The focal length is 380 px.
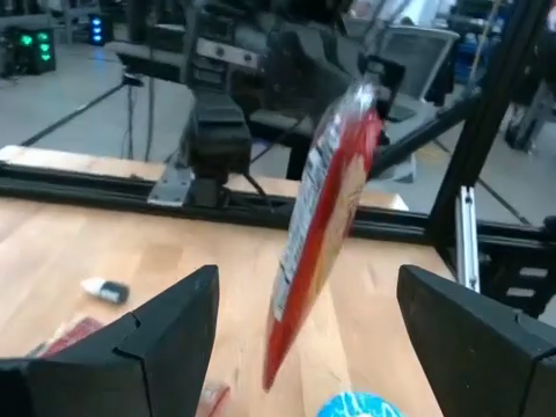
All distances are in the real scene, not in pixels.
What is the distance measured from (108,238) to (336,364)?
12.67 inches

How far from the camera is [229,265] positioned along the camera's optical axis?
47.3 centimetres

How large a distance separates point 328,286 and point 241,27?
1.046ft

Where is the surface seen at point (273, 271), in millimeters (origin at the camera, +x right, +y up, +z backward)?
(-6, -80, -477)

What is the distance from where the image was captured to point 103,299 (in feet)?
1.29

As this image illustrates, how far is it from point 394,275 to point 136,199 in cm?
38.0

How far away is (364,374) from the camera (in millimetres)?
361

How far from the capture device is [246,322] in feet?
1.30

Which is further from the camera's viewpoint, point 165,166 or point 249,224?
point 165,166

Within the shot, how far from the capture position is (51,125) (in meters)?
2.89

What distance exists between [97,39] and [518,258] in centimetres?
593.1

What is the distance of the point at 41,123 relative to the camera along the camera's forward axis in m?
2.92

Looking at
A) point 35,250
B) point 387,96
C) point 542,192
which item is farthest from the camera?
point 542,192

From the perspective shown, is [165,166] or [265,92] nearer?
[265,92]

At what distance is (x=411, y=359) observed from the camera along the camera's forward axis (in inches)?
15.25

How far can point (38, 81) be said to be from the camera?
3.88m

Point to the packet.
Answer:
[322,220]

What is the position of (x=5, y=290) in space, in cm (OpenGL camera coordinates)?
(-28.4, -8.5, -38.1)
